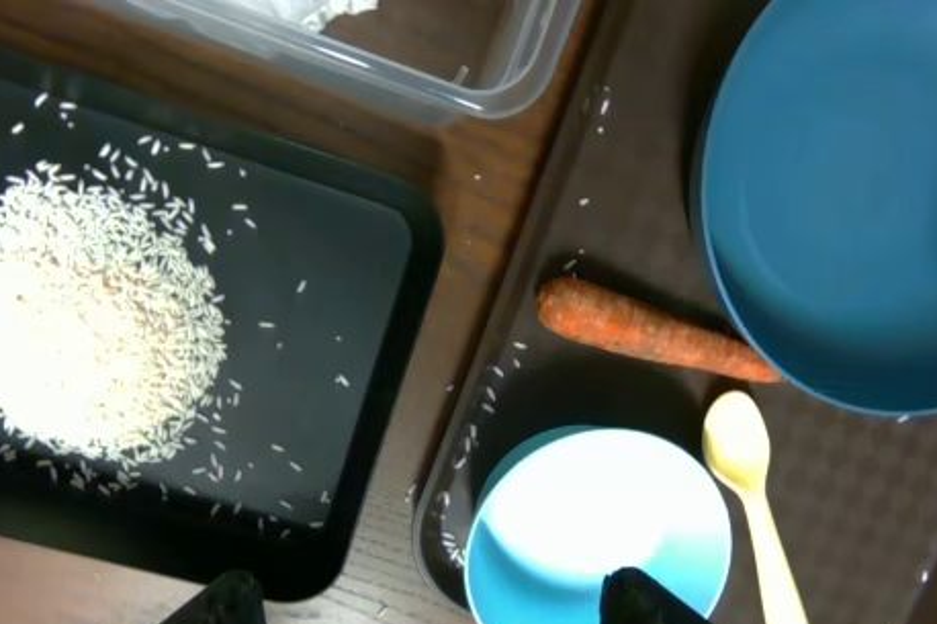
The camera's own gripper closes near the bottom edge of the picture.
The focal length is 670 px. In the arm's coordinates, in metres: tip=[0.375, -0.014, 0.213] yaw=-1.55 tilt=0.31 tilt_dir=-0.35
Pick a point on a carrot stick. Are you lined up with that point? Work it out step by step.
Carrot stick: at (592, 316)
Where the gripper would land: (370, 364)
Error right in the picture ≈ 0.096 m
Error up in the picture ≈ 0.024 m
Picture right, in the arm's axes = (cos(yaw), sin(yaw)) = (cos(-1.55), sin(-1.55)) = (0.021, -1.000)
Picture up, in the arm's axes = (-sin(yaw), cos(yaw)) = (1.000, 0.021)
Move = error right × picture right + error up × picture up = 0.096 × (0.021, -1.000) + 0.024 × (1.000, 0.021) = (0.026, -0.095) m
New position = tip + move = (0.375, -0.014) + (0.026, -0.095) = (0.401, -0.109) m
Distance to move = √(0.026² + (-0.095)²) = 0.098 m
Lined up (within 0.02 m)? 0.098 ≥ 0.02, so no
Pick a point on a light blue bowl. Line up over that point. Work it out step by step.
Light blue bowl: at (600, 500)
Where the gripper would land: (370, 364)
Error right in the picture ≈ 0.111 m
Error up in the picture ≈ -0.067 m
Picture right, in the arm's axes = (cos(yaw), sin(yaw)) = (cos(-1.55), sin(-1.55)) = (0.021, -1.000)
Picture up, in the arm's axes = (-sin(yaw), cos(yaw)) = (1.000, 0.021)
Move = error right × picture right + error up × picture up = 0.111 × (0.021, -1.000) + (-0.067) × (1.000, 0.021) = (-0.065, -0.112) m
New position = tip + move = (0.375, -0.014) + (-0.065, -0.112) = (0.310, -0.126) m
Distance to move = √((-0.065)² + (-0.112)²) = 0.129 m
Lined up already (within 0.02 m)? 0.129 ≥ 0.02, so no
